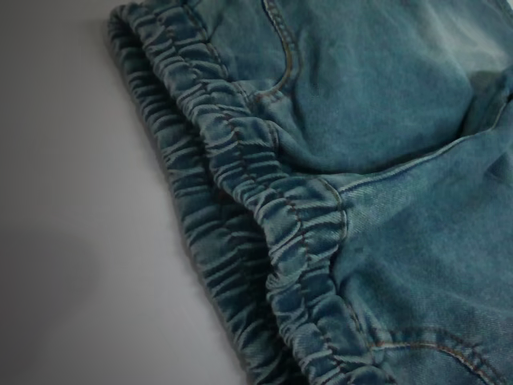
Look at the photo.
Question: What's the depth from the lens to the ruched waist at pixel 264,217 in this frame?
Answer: It's about 0.219 m away.

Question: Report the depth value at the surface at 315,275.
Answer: 0.223 m or so.

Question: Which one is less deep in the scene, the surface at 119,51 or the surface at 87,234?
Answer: The surface at 87,234, it seems.

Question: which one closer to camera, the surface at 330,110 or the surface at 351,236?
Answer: Looks like the surface at 351,236.

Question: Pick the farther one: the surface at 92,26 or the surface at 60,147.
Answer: It's the surface at 92,26.

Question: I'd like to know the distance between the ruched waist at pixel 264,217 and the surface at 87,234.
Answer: The distance is about 0.075 m.

